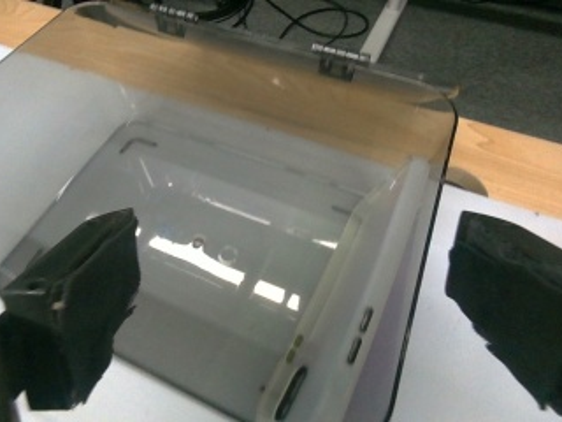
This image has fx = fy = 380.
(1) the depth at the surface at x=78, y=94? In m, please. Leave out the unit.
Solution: 0.250
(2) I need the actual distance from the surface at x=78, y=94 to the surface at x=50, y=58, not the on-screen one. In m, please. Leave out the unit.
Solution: 0.034
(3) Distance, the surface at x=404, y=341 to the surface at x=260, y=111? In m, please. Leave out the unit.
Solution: 0.177
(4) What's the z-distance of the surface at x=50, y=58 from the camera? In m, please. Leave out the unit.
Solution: 0.218
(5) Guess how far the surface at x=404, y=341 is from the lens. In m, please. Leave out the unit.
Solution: 0.126
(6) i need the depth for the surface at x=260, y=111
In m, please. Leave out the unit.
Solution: 0.256
